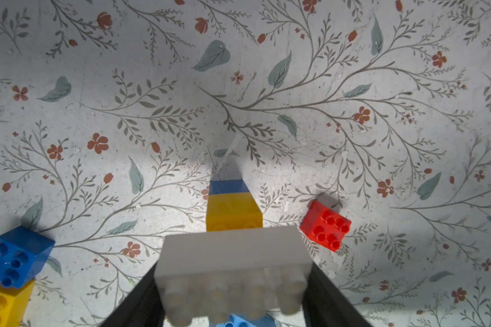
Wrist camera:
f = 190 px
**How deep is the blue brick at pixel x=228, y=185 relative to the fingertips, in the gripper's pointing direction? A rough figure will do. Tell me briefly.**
About 72mm, forward only.

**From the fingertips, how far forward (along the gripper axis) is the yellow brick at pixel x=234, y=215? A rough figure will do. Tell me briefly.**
About 26mm, forward only.

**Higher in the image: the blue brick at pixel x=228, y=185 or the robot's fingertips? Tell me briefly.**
The blue brick at pixel x=228, y=185 is higher in the image.

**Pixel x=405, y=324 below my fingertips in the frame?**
Yes.

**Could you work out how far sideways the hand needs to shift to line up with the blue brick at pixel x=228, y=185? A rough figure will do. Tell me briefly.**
About 4mm to the left.

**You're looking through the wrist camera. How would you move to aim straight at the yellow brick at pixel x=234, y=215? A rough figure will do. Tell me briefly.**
1mm to the right and 8mm up should do it.

